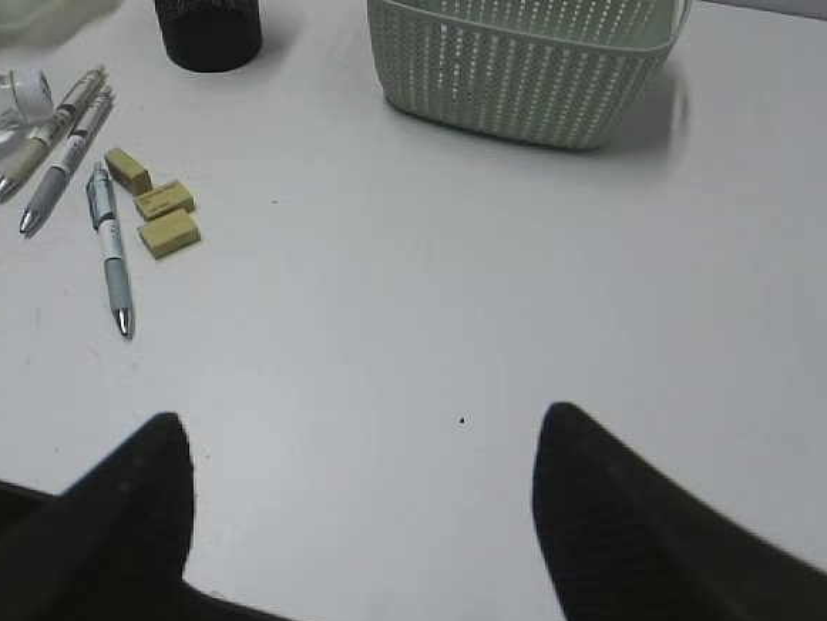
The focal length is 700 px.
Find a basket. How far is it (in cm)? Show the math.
Position in the image: (527, 71)
Edges: (377, 74), (655, 74)
Size in pixels = 655 - 377 = 278 px
Real size ≈ 18.0 cm
Distance from the camera = focal length × real size / size in pixels = 700 × 18.0 / 278 = 45.3 cm
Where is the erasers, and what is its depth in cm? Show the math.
Position in the image: (150, 214)
Edges: (137, 206), (190, 194)
Size in pixels = √((190 - 137)² + (206 - 194)²) = 54 px
Real size ≈ 3.3 cm
Distance from the camera = focal length × real size / size in pixels = 700 × 3.3 / 54 = 42.8 cm
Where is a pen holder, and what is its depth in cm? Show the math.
Position in the image: (209, 36)
Edges: (162, 36), (262, 36)
Size in pixels = 262 - 162 = 100 px
Real size ≈ 7.4 cm
Distance from the camera = focal length × real size / size in pixels = 700 × 7.4 / 100 = 51.8 cm
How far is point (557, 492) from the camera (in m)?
0.110
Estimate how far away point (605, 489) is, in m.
0.092
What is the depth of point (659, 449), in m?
0.361
